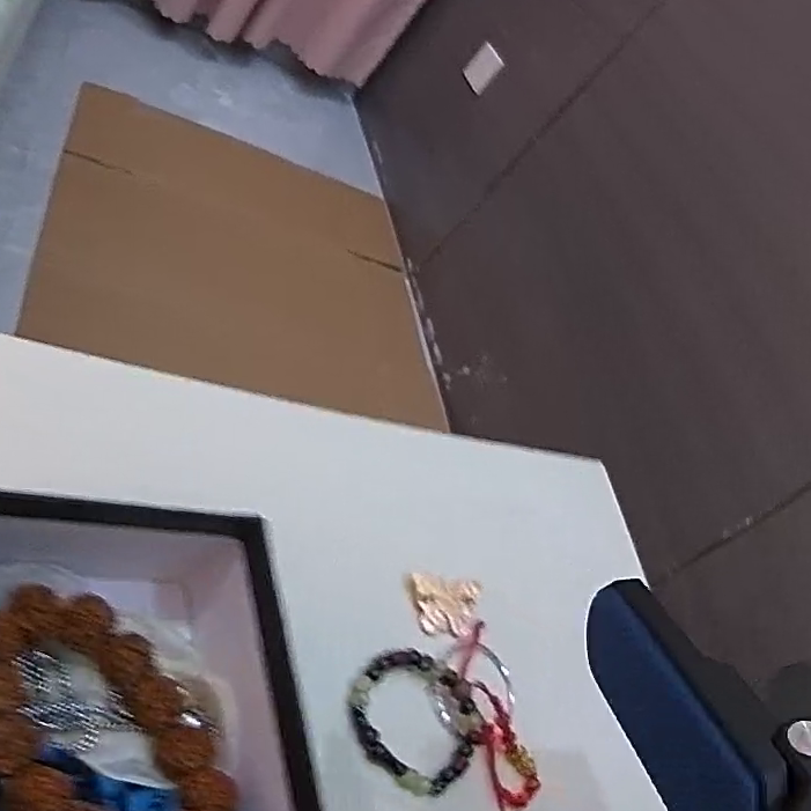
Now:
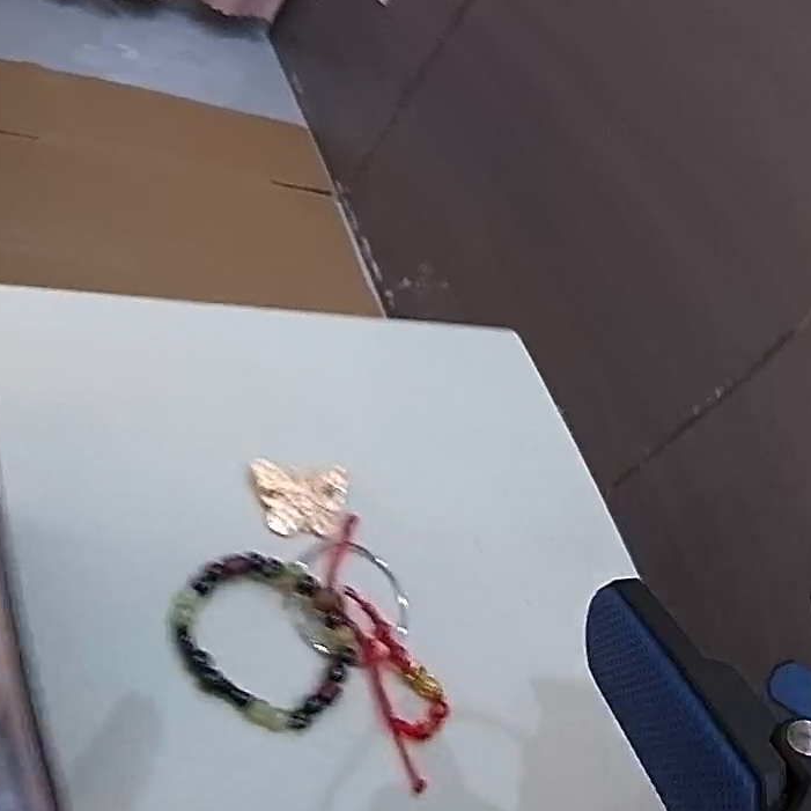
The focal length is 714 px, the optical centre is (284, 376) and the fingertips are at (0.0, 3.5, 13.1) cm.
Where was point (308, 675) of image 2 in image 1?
[445, 751]
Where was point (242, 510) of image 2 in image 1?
[402, 611]
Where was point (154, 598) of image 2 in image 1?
[335, 682]
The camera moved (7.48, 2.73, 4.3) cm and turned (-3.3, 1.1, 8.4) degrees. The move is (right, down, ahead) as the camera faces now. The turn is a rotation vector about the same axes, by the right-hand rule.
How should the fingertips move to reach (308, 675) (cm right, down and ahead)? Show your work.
Match in image 1: (445, 751)
Lens distortion: too large to triangulate
Depth by eye ≈ 23.2 cm
Right of the camera ≈ 0.8 cm
Down from the camera ≈ 10.4 cm
From the fingertips = (right, down, depth) - fingertips = (0.8, 10.4, 23.2) - (0.0, 3.5, 13.1) = (0.8, 6.9, 10.1) cm
Is that point where the fingertips would close? no
